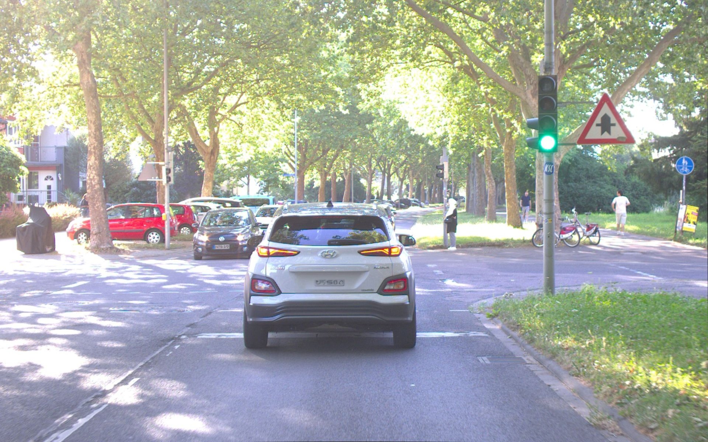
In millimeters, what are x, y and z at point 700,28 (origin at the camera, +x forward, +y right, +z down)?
(37013, 10211, -5472)

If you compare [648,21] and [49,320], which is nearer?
[49,320]

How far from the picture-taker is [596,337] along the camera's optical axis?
12.9 metres

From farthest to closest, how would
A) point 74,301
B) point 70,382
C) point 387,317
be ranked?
1. point 74,301
2. point 387,317
3. point 70,382

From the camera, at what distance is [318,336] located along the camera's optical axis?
43.7ft

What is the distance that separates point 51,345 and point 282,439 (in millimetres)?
6384

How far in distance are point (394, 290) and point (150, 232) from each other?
111 feet

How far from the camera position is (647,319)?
518 inches

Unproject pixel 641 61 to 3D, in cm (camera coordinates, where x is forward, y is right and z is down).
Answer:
(4937, 1131, -602)

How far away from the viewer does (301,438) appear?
8.25 metres

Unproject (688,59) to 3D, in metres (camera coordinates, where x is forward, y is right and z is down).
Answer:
(45.10, 12.02, -5.56)

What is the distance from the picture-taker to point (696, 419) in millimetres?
8115

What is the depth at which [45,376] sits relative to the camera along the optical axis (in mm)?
11321

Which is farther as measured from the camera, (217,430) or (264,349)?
(264,349)

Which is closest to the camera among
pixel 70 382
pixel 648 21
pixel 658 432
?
pixel 658 432

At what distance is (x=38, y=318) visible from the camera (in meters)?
17.5

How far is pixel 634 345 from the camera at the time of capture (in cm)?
1189

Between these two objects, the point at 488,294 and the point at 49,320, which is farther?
the point at 488,294

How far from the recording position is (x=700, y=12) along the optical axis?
3793cm

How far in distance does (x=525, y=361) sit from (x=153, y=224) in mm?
34011

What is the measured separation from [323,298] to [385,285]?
0.62 metres

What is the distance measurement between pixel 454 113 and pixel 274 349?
4911cm

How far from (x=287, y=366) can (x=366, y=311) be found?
3.13 ft
